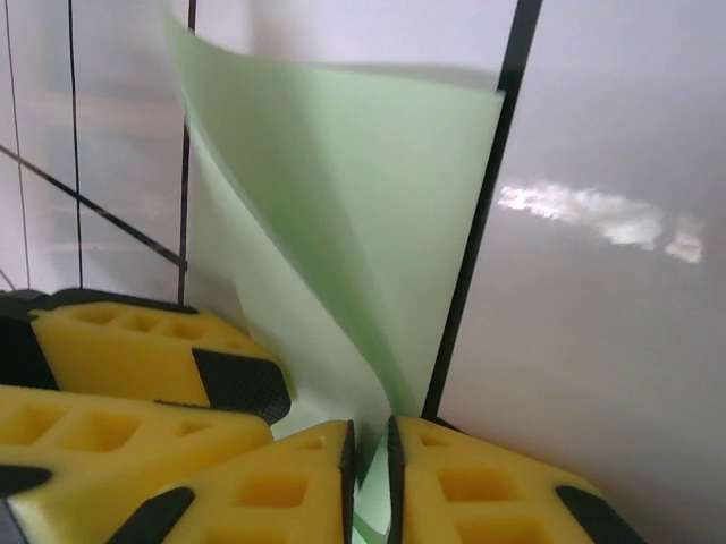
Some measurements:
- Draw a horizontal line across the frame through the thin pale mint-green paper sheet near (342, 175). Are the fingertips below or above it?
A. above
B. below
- B
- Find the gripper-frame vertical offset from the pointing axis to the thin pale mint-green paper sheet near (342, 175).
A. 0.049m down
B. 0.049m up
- B
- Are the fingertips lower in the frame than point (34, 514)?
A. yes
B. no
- B
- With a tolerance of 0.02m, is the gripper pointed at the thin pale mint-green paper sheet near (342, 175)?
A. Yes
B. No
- B
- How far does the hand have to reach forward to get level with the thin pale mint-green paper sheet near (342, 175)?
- 0.028m
